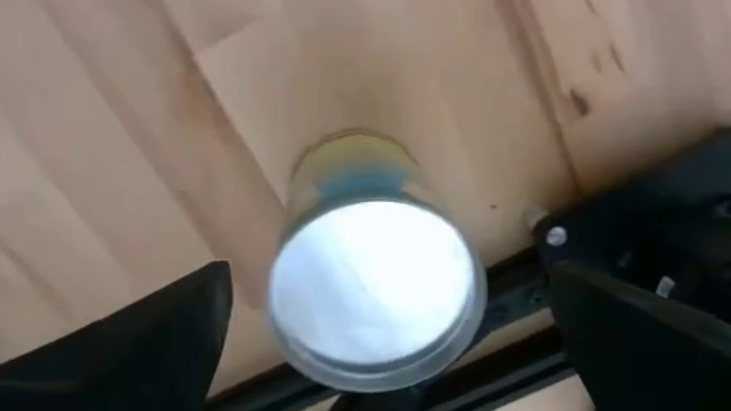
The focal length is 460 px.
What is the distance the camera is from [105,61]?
20.0 centimetres

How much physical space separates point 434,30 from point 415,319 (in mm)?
133

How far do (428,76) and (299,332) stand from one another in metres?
0.134

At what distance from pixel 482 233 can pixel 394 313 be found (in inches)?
4.77

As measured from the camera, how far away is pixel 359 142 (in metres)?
0.203

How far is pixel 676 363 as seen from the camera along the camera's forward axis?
0.237ft

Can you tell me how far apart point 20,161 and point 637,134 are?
0.987ft

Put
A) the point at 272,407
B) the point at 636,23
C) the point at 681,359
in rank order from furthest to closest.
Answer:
1. the point at 272,407
2. the point at 636,23
3. the point at 681,359

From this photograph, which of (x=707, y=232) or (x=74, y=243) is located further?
(x=74, y=243)

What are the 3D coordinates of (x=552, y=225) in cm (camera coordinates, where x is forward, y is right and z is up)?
(22.0, 8.8, -0.9)

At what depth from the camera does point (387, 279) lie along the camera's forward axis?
135mm

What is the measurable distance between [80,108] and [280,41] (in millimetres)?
97

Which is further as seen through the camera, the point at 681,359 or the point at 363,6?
the point at 363,6

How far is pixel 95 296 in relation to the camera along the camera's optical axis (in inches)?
9.42

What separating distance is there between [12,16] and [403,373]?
214 mm

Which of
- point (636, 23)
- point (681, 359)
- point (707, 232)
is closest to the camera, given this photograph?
point (681, 359)

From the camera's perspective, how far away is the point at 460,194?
23.6 cm

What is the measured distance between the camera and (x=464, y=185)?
9.25 inches

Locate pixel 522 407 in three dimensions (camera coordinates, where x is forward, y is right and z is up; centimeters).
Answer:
(28.4, 9.6, -12.3)

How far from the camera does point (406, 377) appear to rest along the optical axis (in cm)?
14.3

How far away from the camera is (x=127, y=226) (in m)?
0.227

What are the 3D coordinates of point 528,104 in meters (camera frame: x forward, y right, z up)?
(0.224, 0.078, 0.049)

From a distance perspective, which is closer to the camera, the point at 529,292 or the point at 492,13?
the point at 492,13
